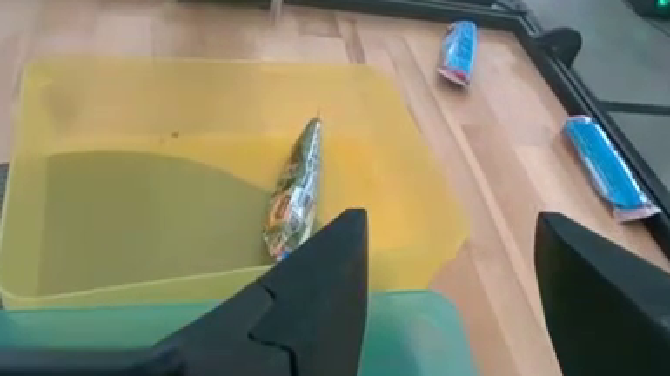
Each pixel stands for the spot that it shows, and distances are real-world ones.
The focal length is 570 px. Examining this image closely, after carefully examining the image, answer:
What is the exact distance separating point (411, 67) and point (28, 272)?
401mm

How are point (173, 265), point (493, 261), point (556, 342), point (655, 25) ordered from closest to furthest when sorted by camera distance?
point (556, 342), point (173, 265), point (493, 261), point (655, 25)

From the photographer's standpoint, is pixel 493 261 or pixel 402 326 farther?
pixel 493 261

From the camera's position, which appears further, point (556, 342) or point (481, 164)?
point (481, 164)

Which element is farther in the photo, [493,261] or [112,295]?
[493,261]

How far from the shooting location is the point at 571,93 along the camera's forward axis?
0.599m

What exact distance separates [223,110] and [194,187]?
69mm

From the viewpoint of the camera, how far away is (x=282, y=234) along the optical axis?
0.374 metres

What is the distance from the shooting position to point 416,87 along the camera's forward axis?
567 millimetres

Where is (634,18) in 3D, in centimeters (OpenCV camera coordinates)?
(171.8, -97.3, 297.7)

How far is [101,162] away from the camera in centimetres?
41.9

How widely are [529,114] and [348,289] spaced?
1.787ft

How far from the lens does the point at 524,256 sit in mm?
439

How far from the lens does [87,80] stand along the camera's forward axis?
404mm

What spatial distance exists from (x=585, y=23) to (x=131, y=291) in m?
3.036

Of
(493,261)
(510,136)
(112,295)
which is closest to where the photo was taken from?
(112,295)

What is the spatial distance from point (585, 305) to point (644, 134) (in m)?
2.463

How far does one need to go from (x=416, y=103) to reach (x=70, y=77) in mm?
301

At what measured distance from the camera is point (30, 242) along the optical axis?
342mm

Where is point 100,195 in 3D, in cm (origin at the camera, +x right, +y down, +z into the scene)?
(-15.7, 0.4, 40.0)

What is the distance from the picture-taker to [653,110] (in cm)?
233.0

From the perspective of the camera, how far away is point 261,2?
2.005 ft

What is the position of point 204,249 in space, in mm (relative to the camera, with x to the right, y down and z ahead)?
(-85, 40, 387)
